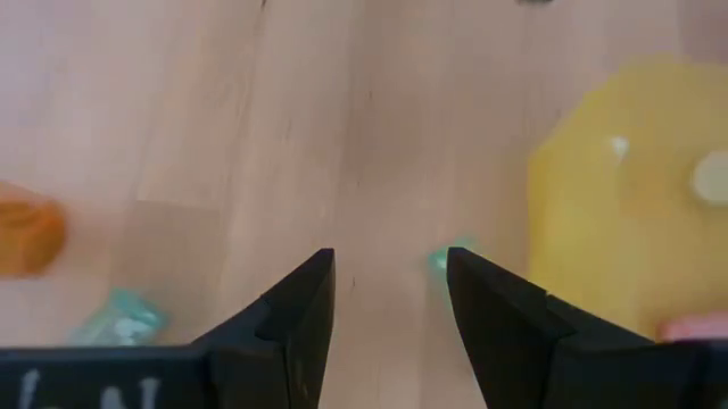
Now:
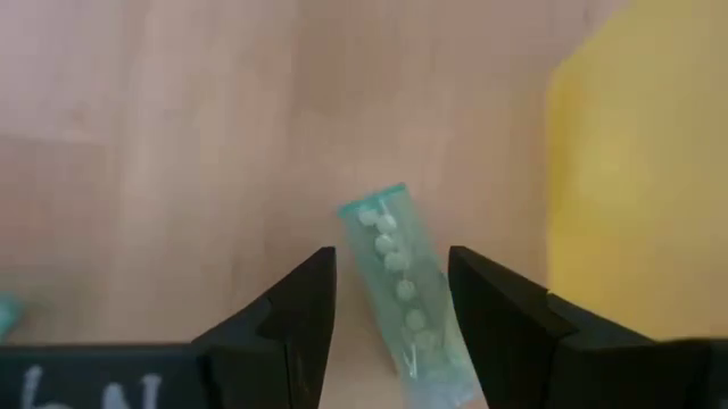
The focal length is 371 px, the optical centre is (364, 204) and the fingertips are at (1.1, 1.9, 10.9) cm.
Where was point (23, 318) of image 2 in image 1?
[166, 323]
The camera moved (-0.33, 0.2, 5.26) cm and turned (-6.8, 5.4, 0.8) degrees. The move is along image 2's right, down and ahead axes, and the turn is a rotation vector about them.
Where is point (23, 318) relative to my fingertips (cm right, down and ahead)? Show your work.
Match in image 1: (166, 323)
Lens distortion: small
Corrected for the turn = (166, 323) rotated by (6.8, -5.4, -0.8) degrees = (127, 284)
Shift in x = 127 - 23 = 104 px
Pixels from centre = 127 - 364 = -237 px
Depth = (focal length × move right - pixels from centre × move ahead) / shift = (371 × (-0.33) - (-237) × 5.26) / 104 = (-122.43 - (-1246.62)) / 104 = 1124.19 / 104 = 10.8 cm
Right of the camera ≈ -10.1 cm
Down from the camera ≈ 3.4 cm
From the fingertips = (right, down, depth) - fingertips = (-10.1, 3.4, 10.8) - (1.1, 1.9, 10.9) = (-11.2, 1.5, -0.1) cm
Between the fingers? no
